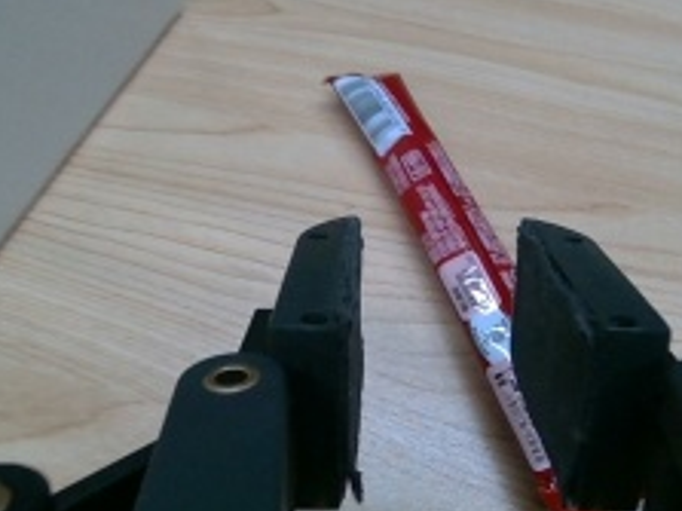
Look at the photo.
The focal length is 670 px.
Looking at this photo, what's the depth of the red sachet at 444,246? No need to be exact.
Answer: 17 centimeters
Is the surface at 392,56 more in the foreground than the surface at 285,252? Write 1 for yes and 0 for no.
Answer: 0
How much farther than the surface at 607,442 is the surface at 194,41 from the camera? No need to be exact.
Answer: 17 centimeters
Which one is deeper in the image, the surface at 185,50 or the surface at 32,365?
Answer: the surface at 185,50
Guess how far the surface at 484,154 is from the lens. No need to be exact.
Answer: 21 centimeters
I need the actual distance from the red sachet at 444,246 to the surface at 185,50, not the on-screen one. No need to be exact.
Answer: 13 centimeters
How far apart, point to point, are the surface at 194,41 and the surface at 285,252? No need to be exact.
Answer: 10 centimeters
